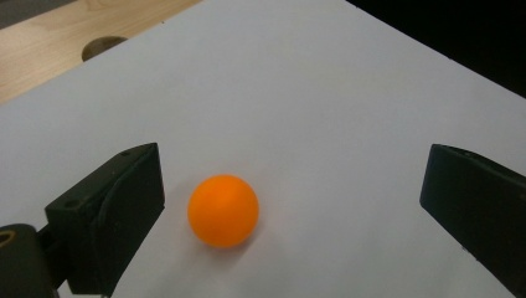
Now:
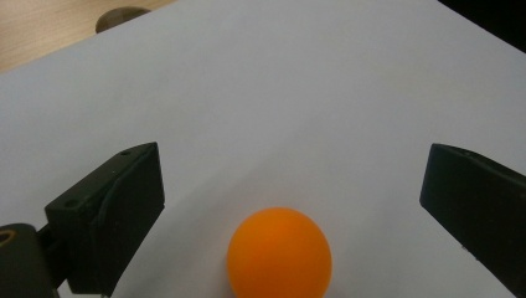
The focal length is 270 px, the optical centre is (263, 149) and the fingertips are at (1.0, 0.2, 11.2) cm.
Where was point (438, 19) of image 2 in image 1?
[367, 28]
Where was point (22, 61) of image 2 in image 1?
[25, 88]
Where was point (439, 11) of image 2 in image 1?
[368, 22]
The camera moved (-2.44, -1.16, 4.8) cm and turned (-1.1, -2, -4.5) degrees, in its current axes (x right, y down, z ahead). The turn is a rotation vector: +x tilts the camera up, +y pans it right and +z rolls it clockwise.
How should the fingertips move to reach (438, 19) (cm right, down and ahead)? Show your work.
Match in image 1: (367, 28)
Lens distortion: small
Without the rotation = (367, 28) rotated by (1.1, 2, 4.5) degrees = (389, 29)
Shift in x = 389 - 438 = -49 px
Pixels from centre = 389 - 263 = 126 px
Depth = (focal length * move right - pixels from centre * move ahead) / shift = (270 * (-2.44) - 126 * 4.8) / (-49) = (-658.8 - 604.8) / (-49) = -1263.6 / (-49) = 25.8 cm
Right of the camera ≈ 17.0 cm
Down from the camera ≈ -12.5 cm
From the fingertips = (right, down, depth) - fingertips = (17.0, -12.5, 25.8) - (1.0, 0.2, 11.2) = (16.0, -12.7, 14.6) cm
Is that point where the fingertips would close? no
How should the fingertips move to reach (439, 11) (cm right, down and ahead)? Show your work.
Match in image 1: (368, 22)
Lens distortion: small
Without the rotation = (368, 22) rotated by (1.1, 2, 4.5) degrees = (390, 23)
Shift in x = 390 - 439 = -49 px
Pixels from centre = 390 - 263 = 127 px
Depth = (focal length * move right - pixels from centre * move ahead) / shift = (270 * (-2.44) - 127 * 4.8) / (-49) = (-658.8 - 609.6) / (-49) = -1268.4 / (-49) = 25.9 cm
Right of the camera ≈ 17.1 cm
Down from the camera ≈ -13.3 cm
From the fingertips = (right, down, depth) - fingertips = (17.1, -13.3, 25.9) - (1.0, 0.2, 11.2) = (16.1, -13.5, 14.7) cm
Is that point where the fingertips would close? no
